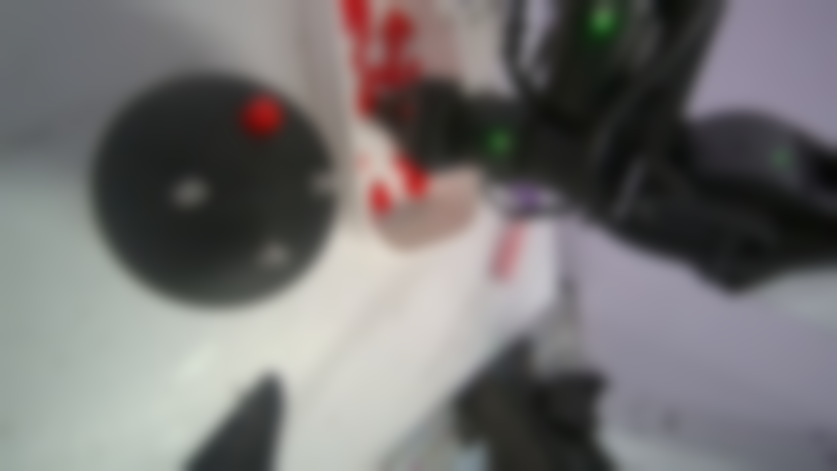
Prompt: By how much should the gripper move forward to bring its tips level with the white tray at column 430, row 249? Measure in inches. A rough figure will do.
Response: 7 inches

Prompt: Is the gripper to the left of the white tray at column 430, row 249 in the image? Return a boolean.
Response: True

